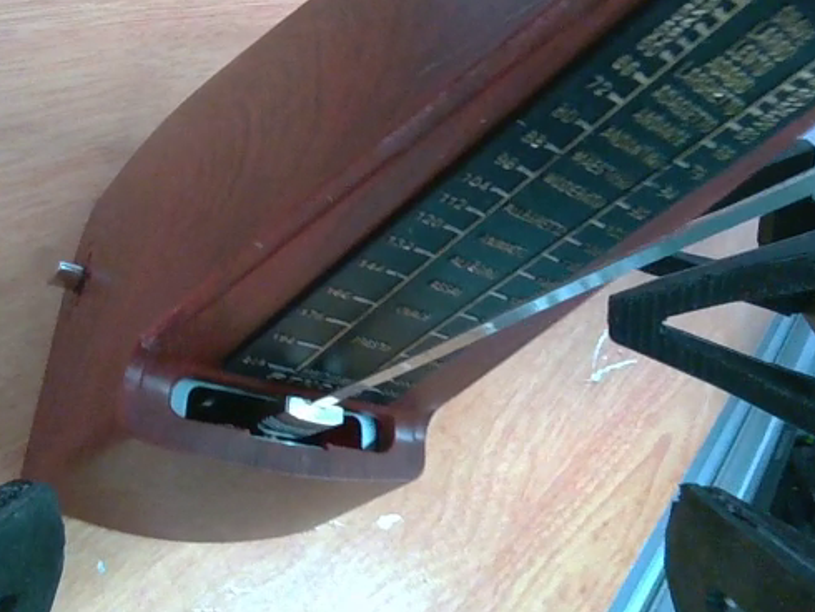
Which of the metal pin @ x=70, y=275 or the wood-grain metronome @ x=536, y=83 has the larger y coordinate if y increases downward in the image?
The metal pin
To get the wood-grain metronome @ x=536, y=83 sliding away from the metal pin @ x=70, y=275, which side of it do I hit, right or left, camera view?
Left
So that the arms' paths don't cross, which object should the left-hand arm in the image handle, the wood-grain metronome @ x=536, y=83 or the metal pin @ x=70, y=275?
The metal pin
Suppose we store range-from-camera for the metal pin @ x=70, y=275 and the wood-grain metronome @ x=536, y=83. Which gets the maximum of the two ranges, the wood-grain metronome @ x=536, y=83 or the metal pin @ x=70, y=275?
The metal pin
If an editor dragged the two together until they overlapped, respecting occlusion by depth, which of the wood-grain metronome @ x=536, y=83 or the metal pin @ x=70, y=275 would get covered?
The metal pin
